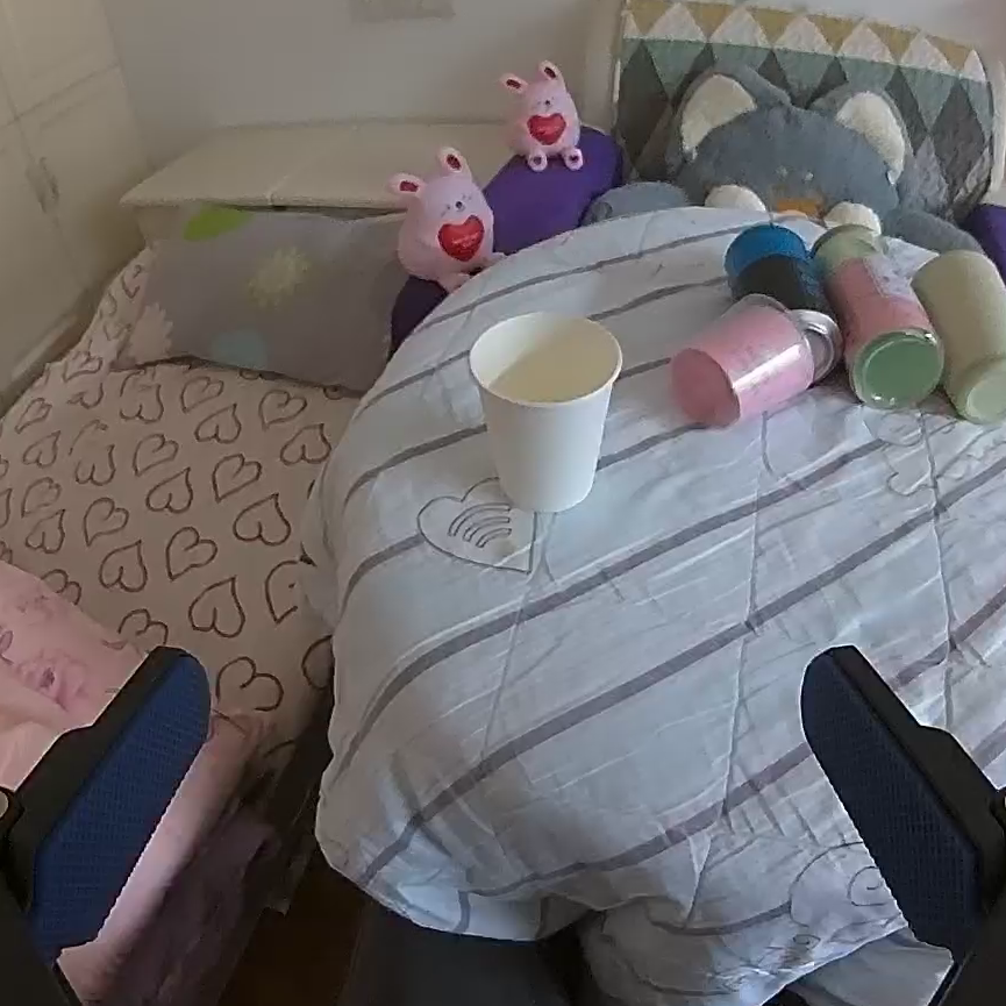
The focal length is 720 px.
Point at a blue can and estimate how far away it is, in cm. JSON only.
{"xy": [773, 261], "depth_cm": 44.5}
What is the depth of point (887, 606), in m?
0.320
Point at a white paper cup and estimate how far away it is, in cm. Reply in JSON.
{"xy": [547, 409], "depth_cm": 32.1}
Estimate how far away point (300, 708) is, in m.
0.774
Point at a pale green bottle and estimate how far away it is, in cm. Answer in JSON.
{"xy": [976, 340], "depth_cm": 38.2}
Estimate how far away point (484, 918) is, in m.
0.373
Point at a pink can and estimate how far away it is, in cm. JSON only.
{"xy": [744, 377], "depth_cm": 38.8}
